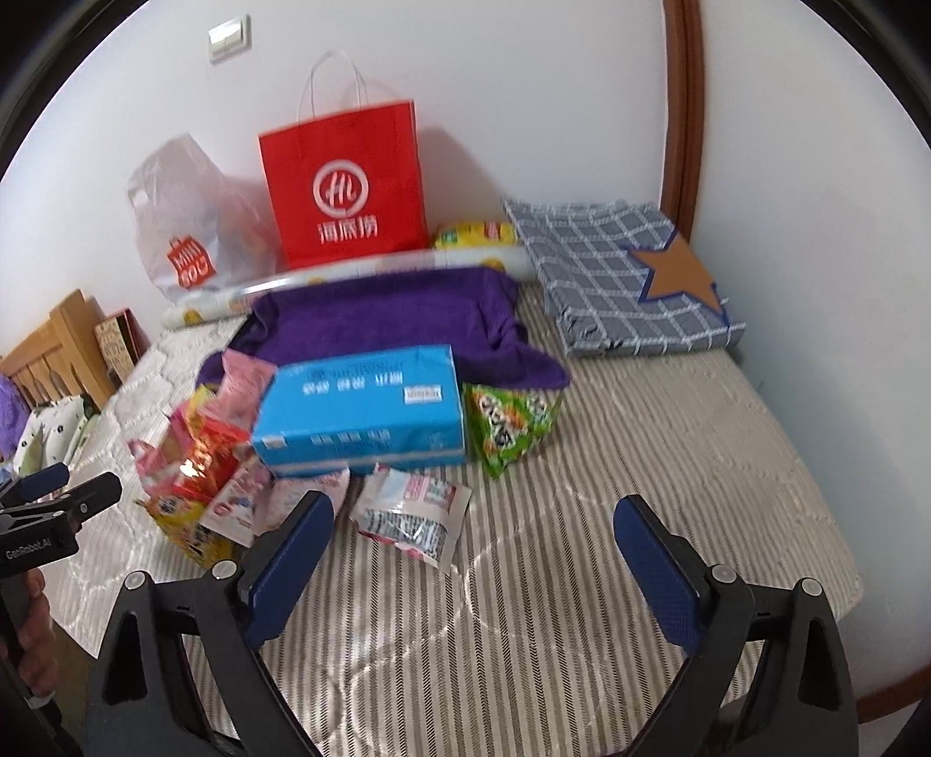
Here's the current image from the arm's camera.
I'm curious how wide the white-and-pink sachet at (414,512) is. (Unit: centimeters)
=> My estimate is 7.3 cm.
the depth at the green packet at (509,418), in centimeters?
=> About 25.1 cm.
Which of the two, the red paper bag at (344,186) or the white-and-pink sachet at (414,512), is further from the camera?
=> The farther one is the red paper bag.
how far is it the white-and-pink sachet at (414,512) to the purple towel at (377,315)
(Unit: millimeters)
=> Best guess: 292 mm.
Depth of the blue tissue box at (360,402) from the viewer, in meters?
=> It's 0.242 m away.
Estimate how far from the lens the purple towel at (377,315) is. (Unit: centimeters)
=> Roughly 43.5 cm from the viewpoint.
